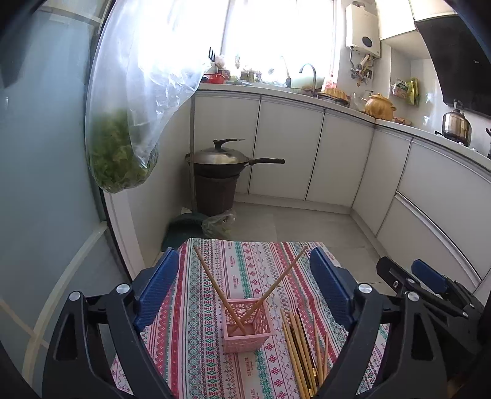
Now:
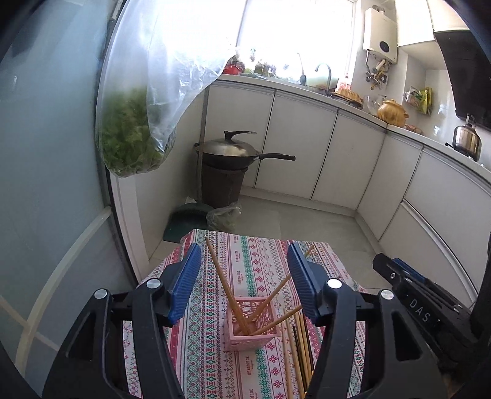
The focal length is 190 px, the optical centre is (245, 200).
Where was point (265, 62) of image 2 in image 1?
[250, 68]
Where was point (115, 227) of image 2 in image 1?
[112, 241]
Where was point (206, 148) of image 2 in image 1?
[197, 158]
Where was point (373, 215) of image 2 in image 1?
[368, 210]
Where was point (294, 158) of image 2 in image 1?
[283, 161]
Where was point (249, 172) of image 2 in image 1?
[241, 179]
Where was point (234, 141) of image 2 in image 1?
[223, 149]
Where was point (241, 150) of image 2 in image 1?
[231, 158]
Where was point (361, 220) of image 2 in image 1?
[357, 217]
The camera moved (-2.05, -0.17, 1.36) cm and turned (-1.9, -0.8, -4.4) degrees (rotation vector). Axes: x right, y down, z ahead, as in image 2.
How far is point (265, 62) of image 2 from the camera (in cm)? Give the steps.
Match in image 1: (250, 68)
Lens distortion: too large to triangulate
Depth: about 132.9 cm
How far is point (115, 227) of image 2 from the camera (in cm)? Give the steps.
Match in image 1: (112, 241)
Lens distortion: too large to triangulate
Depth: about 30.0 cm
